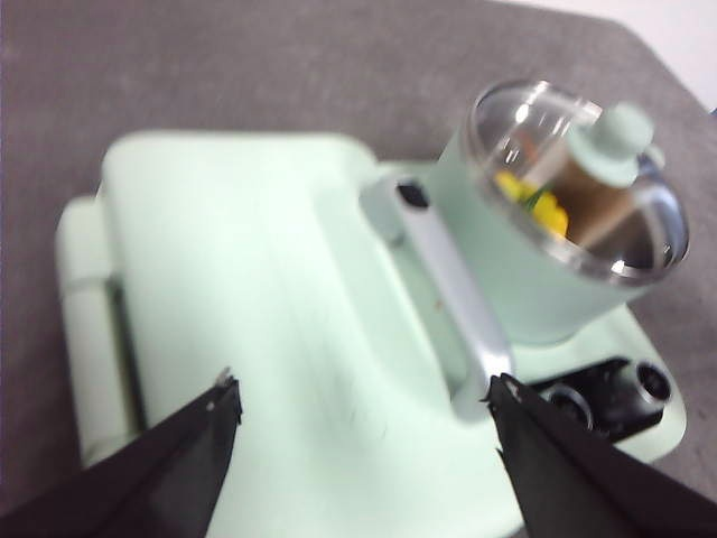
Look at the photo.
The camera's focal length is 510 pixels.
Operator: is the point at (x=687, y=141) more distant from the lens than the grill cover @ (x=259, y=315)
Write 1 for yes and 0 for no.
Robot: 1
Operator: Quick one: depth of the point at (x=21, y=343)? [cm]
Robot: 28.2 cm
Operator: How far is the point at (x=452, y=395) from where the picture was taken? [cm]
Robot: 25.8 cm
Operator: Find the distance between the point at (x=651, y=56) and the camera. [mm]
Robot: 887 mm
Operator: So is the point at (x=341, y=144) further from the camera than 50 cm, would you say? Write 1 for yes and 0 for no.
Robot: 0
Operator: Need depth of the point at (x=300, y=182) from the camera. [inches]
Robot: 12.0 in
